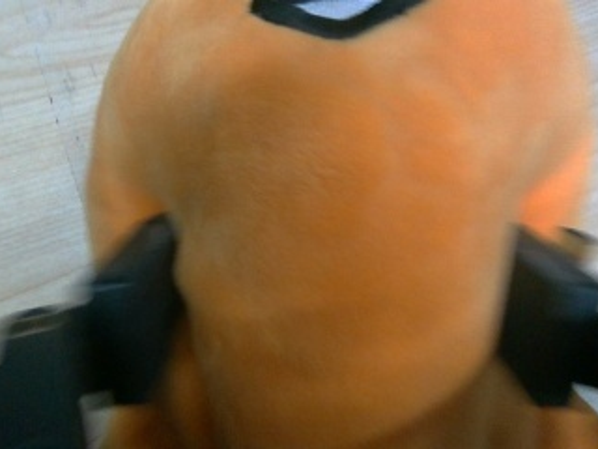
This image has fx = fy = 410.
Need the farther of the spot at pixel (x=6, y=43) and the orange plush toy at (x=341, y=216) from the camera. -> The spot at pixel (x=6, y=43) is deeper.
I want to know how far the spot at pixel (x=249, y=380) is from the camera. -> 8.1 cm from the camera.
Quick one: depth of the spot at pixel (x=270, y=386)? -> 8.0 cm or so.
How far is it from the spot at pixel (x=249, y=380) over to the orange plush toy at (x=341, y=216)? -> approx 3.8 cm
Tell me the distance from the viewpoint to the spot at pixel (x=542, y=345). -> I'd estimate 6.9 cm.
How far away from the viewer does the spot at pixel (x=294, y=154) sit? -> 8.1 cm, roughly.
